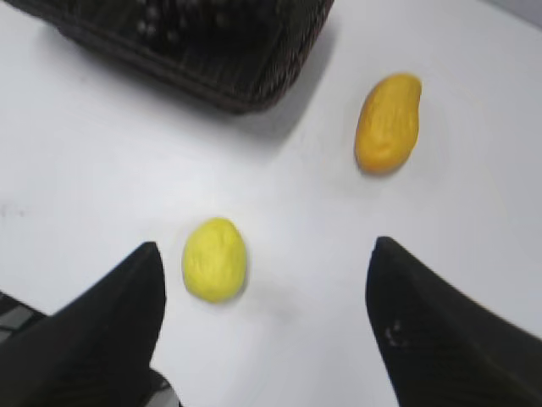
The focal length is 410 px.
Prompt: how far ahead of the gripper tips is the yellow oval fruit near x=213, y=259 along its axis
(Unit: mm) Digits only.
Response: 221

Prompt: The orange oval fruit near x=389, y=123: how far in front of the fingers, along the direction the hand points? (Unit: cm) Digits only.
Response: 31.1

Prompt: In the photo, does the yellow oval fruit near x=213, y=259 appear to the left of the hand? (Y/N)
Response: Y.

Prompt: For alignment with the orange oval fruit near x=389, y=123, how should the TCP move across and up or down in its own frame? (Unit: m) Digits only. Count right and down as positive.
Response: [0.128, 0.043]

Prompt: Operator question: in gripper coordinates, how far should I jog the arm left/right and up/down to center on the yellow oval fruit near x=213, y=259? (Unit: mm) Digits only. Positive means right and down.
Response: [-47, 143]

